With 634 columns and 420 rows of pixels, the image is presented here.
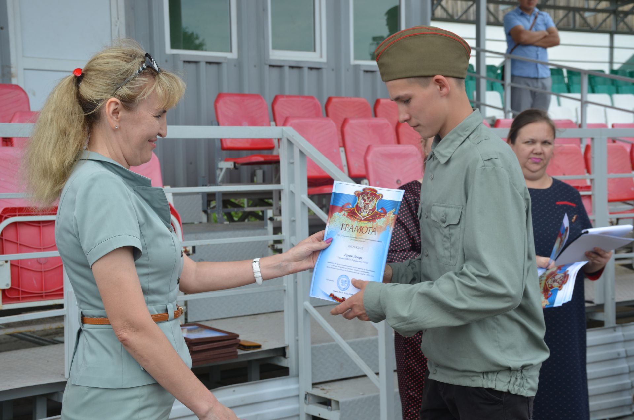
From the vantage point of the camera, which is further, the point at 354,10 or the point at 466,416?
the point at 354,10

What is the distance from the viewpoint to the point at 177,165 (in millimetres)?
6449

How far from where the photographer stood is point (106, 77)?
1.32 m

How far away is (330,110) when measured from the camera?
6555 mm

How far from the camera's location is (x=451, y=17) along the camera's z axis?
15922mm

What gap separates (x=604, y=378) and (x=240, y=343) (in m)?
2.36

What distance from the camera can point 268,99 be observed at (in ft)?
22.7

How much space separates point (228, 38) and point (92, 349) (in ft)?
19.4

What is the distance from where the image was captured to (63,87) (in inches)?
53.1

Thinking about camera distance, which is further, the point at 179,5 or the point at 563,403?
the point at 179,5

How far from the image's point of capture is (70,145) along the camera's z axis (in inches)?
51.9

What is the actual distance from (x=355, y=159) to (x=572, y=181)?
202 cm

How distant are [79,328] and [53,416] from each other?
223cm

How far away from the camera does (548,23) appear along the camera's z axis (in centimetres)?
671

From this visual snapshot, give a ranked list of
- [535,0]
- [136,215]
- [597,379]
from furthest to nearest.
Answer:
[535,0]
[597,379]
[136,215]

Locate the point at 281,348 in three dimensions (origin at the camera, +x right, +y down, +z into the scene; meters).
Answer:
(-0.18, 0.71, 3.12)

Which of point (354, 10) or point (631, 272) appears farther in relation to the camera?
point (354, 10)

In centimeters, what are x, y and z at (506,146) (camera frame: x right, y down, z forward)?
(43, -14, 139)

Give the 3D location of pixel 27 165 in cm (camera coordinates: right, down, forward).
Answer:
(-66, -10, 141)

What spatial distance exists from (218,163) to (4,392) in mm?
3391

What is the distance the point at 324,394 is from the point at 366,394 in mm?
199

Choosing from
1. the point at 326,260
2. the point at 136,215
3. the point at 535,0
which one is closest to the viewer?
the point at 136,215

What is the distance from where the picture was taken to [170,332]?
135cm
